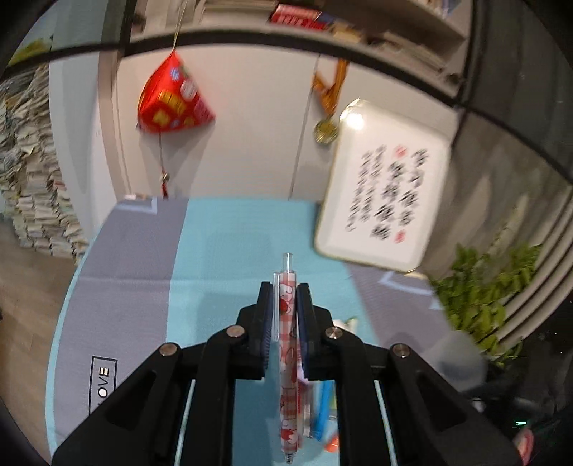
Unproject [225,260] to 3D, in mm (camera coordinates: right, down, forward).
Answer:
(-88, 37, 298)

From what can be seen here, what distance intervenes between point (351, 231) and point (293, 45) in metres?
0.450

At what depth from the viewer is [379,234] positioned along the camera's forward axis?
31.9 centimetres

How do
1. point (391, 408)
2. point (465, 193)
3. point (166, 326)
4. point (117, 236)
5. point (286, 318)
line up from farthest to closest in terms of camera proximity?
point (465, 193) → point (117, 236) → point (166, 326) → point (286, 318) → point (391, 408)

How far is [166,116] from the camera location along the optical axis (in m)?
0.336

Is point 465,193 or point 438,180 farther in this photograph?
point 465,193

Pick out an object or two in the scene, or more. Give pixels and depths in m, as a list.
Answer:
- red-and-white patterned pen (288, 358): 0.107 m
- teal mat (229, 251): 0.312 m
- medal (325, 130): 0.521 m

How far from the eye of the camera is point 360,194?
0.306 meters

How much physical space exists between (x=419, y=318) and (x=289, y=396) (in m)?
0.264

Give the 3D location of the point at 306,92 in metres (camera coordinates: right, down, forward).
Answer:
(0.044, -0.345, 0.454)

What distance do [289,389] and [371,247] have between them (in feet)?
0.880

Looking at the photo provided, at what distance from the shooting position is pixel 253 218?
1.240 ft

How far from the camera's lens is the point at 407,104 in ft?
1.589

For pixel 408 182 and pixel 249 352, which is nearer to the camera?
pixel 249 352

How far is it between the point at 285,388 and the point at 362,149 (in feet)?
0.985

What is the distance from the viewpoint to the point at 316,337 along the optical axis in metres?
0.077

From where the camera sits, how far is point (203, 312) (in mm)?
234

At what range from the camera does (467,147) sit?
0.561m
